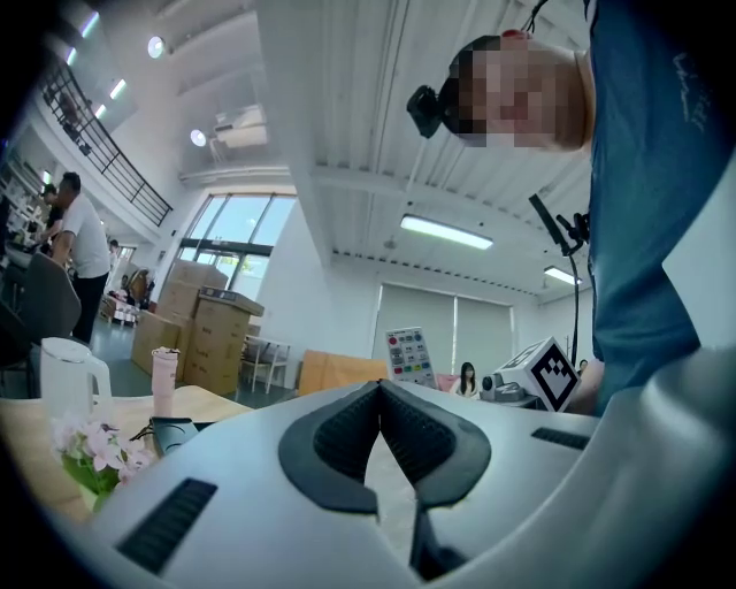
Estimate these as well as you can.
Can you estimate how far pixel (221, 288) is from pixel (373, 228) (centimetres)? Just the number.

250

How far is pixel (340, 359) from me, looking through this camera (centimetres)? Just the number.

288

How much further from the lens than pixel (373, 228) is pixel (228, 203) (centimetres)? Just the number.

136

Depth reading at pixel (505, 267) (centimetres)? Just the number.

301

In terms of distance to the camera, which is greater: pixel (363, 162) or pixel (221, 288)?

pixel (221, 288)

